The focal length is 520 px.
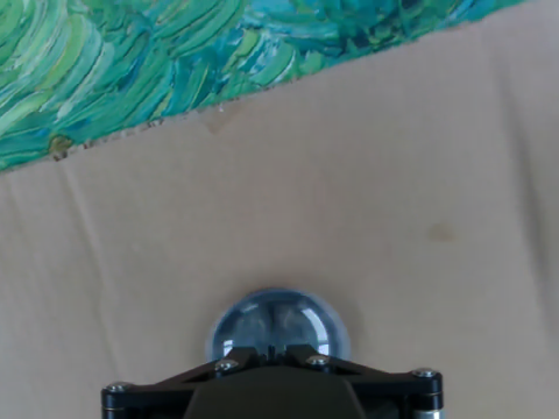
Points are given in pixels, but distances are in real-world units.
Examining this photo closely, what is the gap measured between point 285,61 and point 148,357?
0.187 metres

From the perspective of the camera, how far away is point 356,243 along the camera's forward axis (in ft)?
0.991

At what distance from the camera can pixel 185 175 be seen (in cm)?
29.3

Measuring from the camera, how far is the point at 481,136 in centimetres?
29.5

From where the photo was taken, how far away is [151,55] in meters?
0.288

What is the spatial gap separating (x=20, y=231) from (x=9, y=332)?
0.060 metres

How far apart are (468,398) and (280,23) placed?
244 millimetres

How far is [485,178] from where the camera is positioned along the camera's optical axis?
0.980ft

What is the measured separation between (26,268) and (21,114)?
3.36 inches

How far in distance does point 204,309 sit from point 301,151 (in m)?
0.106

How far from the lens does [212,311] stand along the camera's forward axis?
30.5 centimetres

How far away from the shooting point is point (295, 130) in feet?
0.958

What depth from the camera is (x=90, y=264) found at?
298 mm

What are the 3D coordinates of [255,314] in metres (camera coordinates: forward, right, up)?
(0.275, -0.013, -0.055)

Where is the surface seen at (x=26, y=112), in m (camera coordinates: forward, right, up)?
(0.289, -0.138, 0.053)

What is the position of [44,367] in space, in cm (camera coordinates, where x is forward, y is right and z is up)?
(30.5, -13.6, -9.2)

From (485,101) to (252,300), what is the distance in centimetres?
16.8

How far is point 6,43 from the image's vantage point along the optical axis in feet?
0.932
